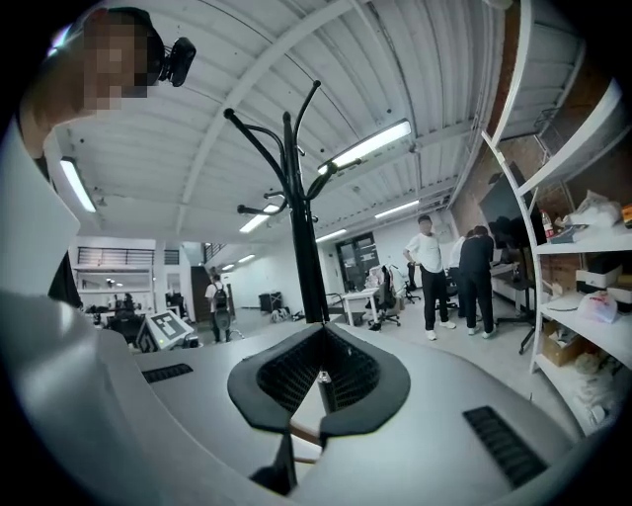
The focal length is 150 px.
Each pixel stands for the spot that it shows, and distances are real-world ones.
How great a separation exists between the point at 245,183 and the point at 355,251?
3756 mm

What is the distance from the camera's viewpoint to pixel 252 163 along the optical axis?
1.83 metres

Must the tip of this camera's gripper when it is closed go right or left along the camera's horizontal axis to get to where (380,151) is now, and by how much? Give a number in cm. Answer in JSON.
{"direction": "right", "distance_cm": 94.0}

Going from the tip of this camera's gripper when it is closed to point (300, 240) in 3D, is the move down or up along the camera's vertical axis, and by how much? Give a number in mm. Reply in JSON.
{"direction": "up", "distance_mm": 74}

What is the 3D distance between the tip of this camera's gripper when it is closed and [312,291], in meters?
0.19

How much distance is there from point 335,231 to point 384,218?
1.69 meters

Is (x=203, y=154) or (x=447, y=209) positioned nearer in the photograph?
(x=203, y=154)

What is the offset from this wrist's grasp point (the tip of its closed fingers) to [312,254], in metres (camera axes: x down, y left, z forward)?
(-0.045, 0.013, 0.208)

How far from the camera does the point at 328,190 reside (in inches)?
104.27

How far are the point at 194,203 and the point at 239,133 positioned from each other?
1.77 m

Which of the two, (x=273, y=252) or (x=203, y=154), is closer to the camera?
(x=203, y=154)

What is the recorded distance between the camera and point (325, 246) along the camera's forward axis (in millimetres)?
5059

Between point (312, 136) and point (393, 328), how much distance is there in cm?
332.2

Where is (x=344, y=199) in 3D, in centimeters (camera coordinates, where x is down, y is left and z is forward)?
(-123.5, -53.1, 344.2)

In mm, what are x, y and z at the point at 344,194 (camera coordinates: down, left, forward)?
(-1279, -501, 3232)

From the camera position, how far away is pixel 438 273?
5.911ft

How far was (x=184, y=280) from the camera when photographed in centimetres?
429.5

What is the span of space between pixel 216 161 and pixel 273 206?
107.5 centimetres

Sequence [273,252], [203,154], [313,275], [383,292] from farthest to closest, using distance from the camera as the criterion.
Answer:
[273,252] > [383,292] > [203,154] > [313,275]

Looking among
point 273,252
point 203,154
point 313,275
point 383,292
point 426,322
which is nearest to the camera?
point 313,275

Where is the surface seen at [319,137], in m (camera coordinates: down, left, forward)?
(-1.459, 0.034, 1.657)

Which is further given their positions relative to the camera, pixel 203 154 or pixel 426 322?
pixel 426 322

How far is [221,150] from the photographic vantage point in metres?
1.47

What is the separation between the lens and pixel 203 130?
1.12 m

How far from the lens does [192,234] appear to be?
121.88 inches

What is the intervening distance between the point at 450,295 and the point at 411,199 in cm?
257.2

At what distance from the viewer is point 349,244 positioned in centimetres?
478.7
